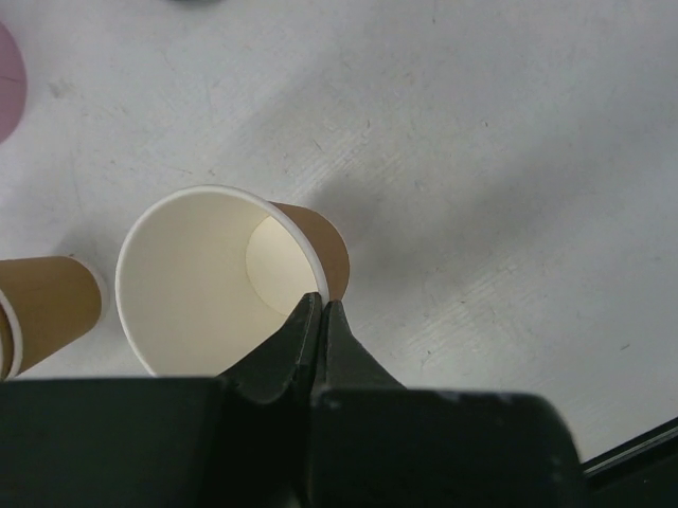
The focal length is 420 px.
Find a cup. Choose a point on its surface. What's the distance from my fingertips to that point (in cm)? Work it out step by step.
Where the fingertips would meet: pixel (322, 306), depth ≈ 14.9 cm
Cup: pixel (53, 296), depth ≈ 27.6 cm
Ahead = object depth - fingertip depth = 27.6 - 14.9 = 12.7 cm
Right of the fingertips ≈ -18.5 cm
Down from the fingertips ≈ 0.8 cm
Distance = sqrt(ahead^2 + right^2 + down^2) = sqrt(12.7^2 + (-18.5)^2 + 0.8^2) = 22.5 cm
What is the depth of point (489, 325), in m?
0.275
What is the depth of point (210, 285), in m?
0.202
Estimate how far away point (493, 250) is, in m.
0.266
